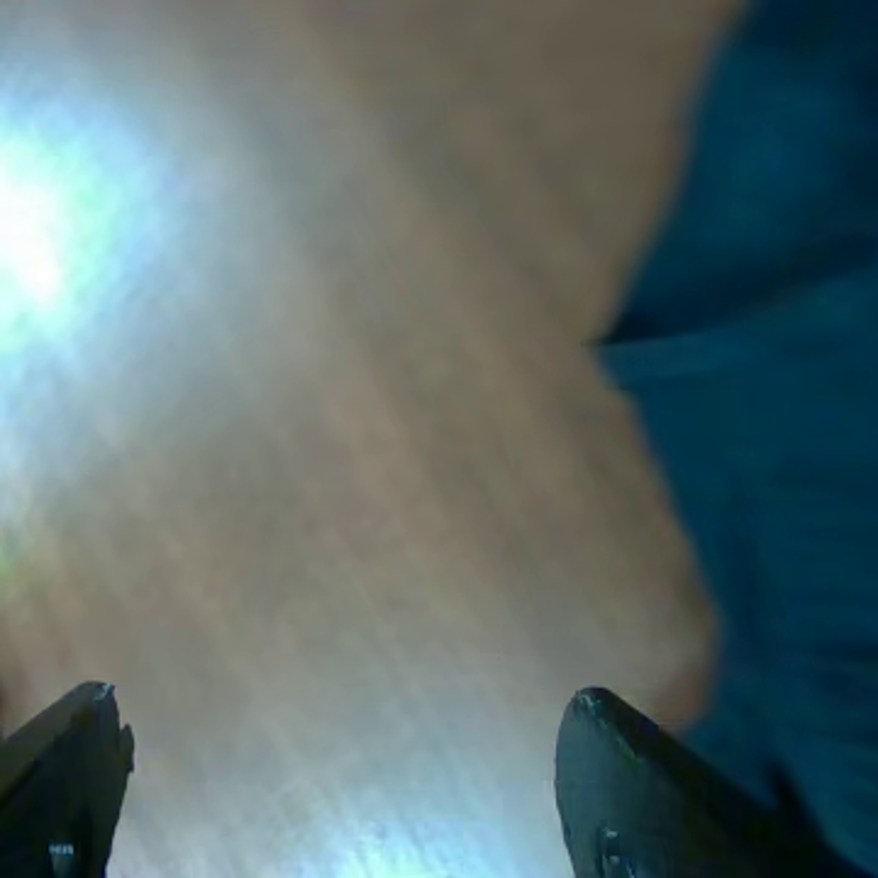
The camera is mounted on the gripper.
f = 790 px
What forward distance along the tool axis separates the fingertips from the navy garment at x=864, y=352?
8.5 centimetres
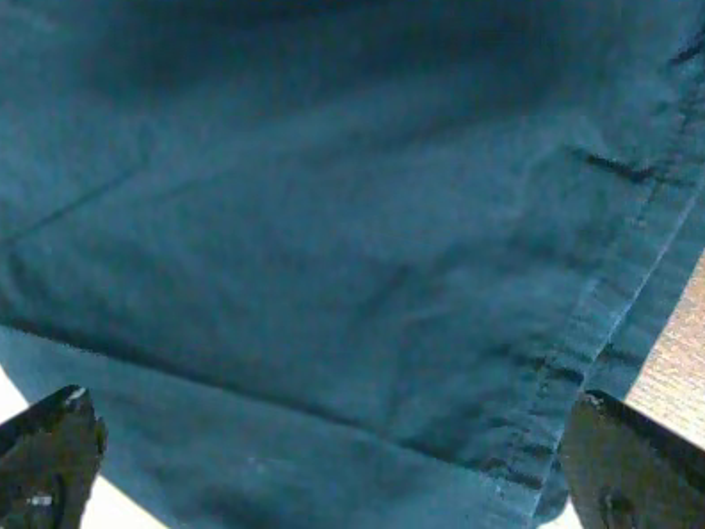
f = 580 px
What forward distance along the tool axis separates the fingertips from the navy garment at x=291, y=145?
14.4 centimetres
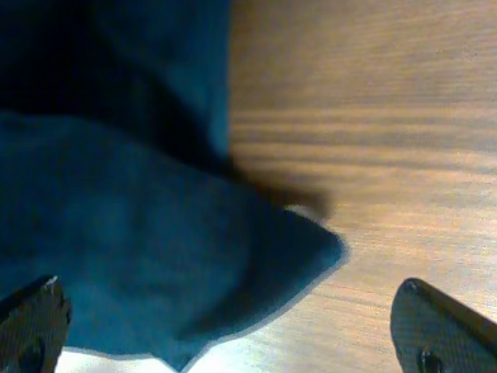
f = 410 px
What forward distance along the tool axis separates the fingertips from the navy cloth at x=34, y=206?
6.7 centimetres
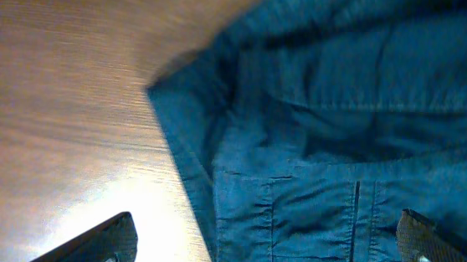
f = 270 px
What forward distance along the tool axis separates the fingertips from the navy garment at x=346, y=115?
11.3 centimetres
